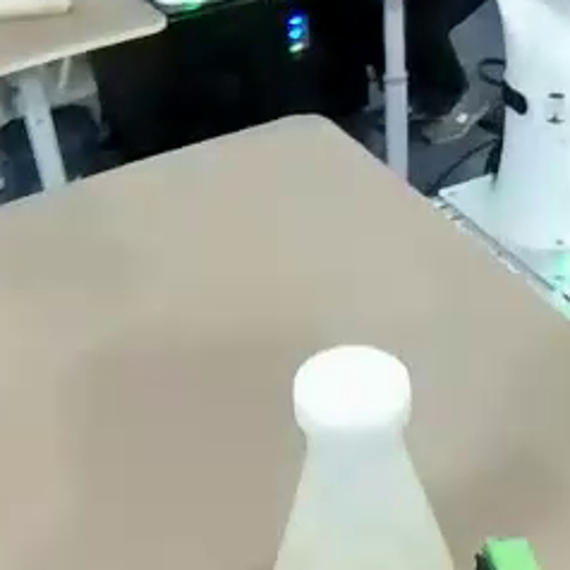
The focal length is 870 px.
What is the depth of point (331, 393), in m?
0.371
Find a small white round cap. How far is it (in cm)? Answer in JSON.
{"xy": [348, 389], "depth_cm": 37.1}
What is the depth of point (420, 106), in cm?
276.3
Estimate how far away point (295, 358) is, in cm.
65.8
